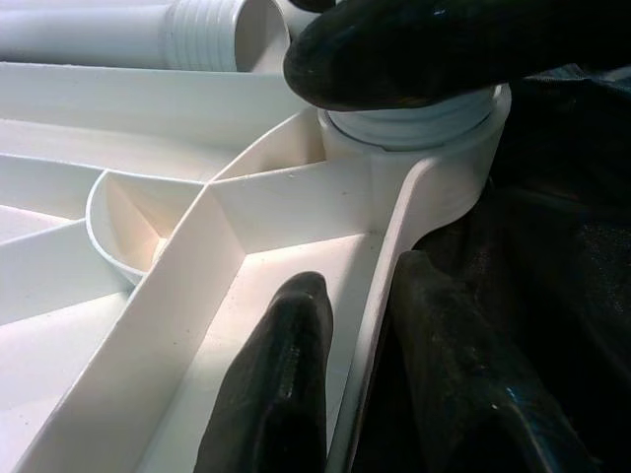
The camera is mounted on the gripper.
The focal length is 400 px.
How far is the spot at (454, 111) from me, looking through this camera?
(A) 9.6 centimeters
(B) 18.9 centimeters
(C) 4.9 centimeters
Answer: A
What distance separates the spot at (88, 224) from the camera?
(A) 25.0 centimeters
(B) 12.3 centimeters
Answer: B
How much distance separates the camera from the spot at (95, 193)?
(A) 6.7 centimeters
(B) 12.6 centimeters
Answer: B
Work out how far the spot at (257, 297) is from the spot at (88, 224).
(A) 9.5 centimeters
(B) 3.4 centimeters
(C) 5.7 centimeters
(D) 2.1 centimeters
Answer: C
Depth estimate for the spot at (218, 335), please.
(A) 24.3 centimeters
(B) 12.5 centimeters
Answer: B
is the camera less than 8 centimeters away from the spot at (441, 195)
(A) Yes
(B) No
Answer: B
